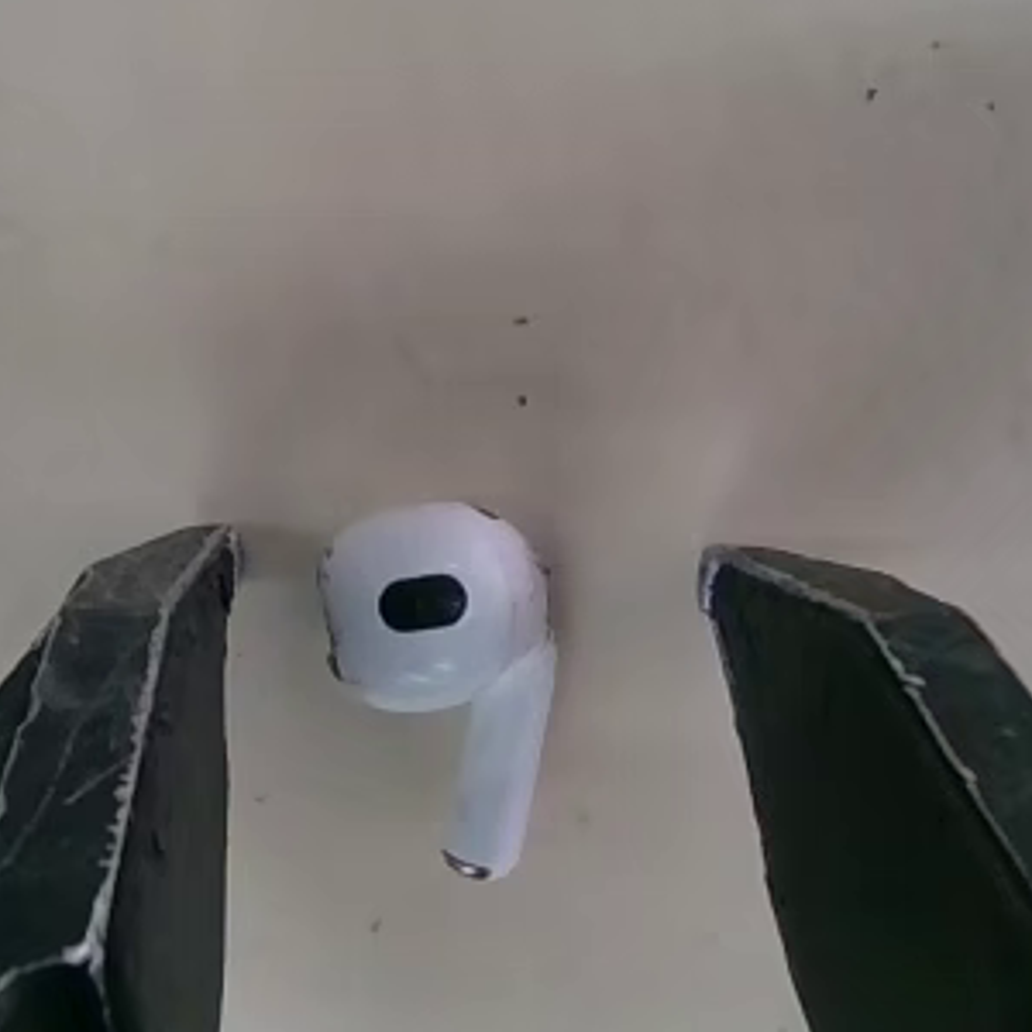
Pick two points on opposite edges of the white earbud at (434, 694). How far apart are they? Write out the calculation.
Physical size ≈ 1.4 cm
Opposite edges: (368, 704), (552, 678)
Size in the image = √((552 − 368)² + (704 − 678)²) = 186 px
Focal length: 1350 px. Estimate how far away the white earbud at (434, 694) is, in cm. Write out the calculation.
Depth = focal length × physical size / size in the image = 1350 × 1.4 / 186 = 10.2 cm
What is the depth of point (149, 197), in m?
0.093
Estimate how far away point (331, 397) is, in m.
0.098
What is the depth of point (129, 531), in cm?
10.1
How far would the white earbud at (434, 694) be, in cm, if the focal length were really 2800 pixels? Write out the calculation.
Depth = focal length × physical size / size in the image = 2800 × 1.4 / 186 = 21.1 cm
